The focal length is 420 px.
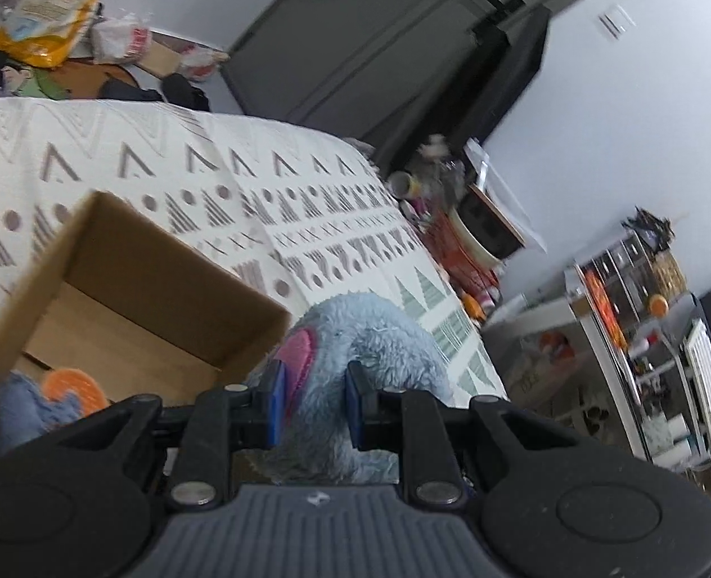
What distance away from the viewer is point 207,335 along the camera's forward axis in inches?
11.25

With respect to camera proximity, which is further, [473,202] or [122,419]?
[473,202]

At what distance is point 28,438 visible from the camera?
15.4 cm

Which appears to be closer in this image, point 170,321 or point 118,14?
point 170,321

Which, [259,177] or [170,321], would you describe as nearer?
[170,321]

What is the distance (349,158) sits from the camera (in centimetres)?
72.6

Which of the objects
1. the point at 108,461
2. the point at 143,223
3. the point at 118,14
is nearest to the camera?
the point at 108,461

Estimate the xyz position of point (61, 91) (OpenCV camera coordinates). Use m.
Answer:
(-0.748, -0.507, 0.793)

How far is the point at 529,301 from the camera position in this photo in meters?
1.116

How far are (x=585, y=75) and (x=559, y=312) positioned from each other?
2.372ft

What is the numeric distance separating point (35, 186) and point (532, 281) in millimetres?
1156

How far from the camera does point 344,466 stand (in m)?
0.135

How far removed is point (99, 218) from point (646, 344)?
1185 millimetres

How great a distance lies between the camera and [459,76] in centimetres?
79.3

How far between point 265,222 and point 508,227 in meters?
0.456

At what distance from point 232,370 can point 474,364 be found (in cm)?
48.7

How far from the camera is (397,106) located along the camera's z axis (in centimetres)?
122.6

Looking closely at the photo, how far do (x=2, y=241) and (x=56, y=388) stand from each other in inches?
4.94

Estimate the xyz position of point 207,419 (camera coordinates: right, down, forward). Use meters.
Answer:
(-0.031, 0.028, 0.083)

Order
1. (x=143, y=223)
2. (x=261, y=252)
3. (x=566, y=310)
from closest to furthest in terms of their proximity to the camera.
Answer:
(x=143, y=223) → (x=261, y=252) → (x=566, y=310)

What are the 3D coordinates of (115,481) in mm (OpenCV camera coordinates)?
(-39, 33, 56)

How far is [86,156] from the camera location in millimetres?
304

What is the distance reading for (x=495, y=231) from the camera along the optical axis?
747mm
